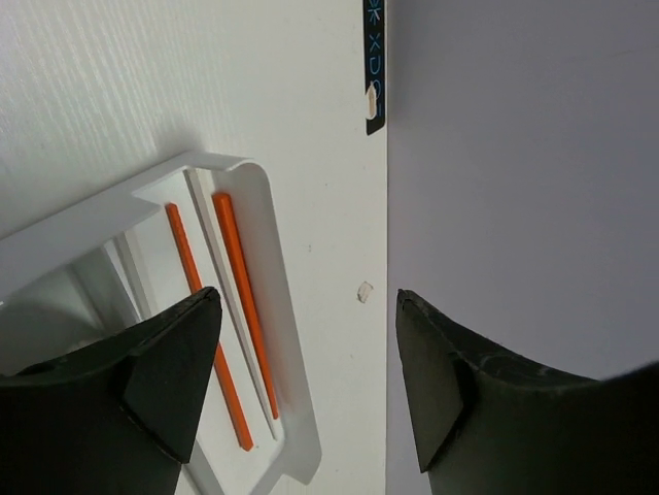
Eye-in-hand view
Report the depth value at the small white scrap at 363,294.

It's 40.5 centimeters away.

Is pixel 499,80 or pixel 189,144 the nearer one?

Pixel 189,144.

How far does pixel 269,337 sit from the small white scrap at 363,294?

I get 16.2 centimeters.

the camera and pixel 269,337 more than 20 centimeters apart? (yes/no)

yes

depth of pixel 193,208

Depth: 19.9 centimeters.

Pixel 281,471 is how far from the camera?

About 32.4 centimeters from the camera.

